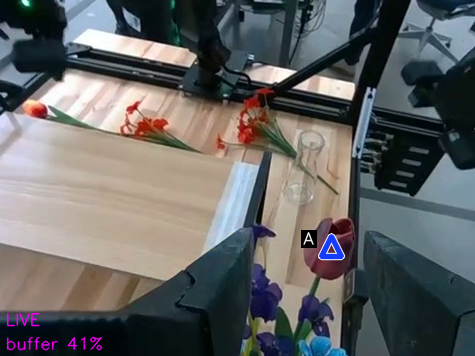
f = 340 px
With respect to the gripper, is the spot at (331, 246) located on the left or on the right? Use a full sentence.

Relative to the gripper, the spot at (331, 246) is on the right.

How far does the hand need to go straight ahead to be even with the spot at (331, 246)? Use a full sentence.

Along where the gripper points, the separation between its tips and the spot at (331, 246) is 11.3 centimetres.

